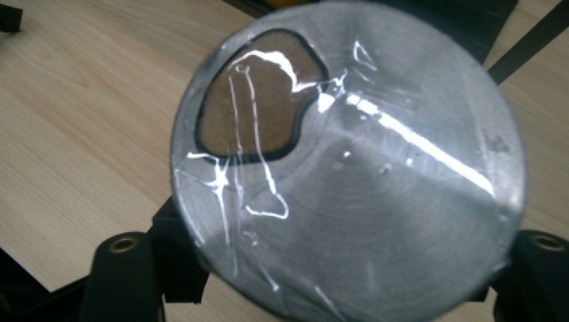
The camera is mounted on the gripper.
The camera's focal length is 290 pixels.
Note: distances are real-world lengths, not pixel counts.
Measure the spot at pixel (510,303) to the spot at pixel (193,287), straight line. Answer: 3.0 inches
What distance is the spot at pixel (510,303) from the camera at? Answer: 2.6 inches
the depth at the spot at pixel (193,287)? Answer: 3.1 inches
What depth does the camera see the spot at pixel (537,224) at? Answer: 8.9 inches
